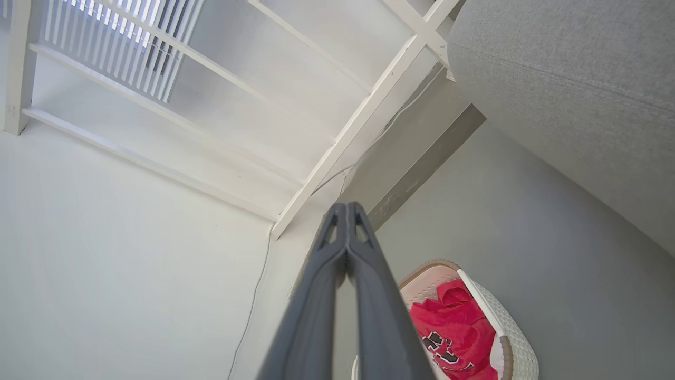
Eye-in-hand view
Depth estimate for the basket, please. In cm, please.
32.7
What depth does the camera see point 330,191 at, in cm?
119.2
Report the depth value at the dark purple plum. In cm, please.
no dark purple plum visible
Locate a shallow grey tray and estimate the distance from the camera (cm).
shallow grey tray not found
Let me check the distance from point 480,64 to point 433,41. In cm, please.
45.2
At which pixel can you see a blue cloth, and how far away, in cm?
no blue cloth in view
